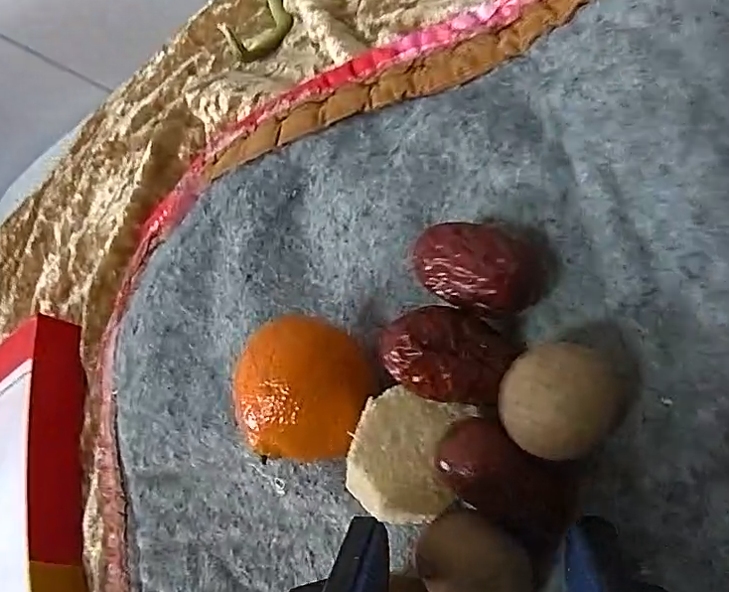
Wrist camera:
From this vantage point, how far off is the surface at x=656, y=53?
Approximately 0.11 meters.
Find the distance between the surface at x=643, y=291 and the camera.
Approximately 0.11 meters.
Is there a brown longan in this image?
Yes.
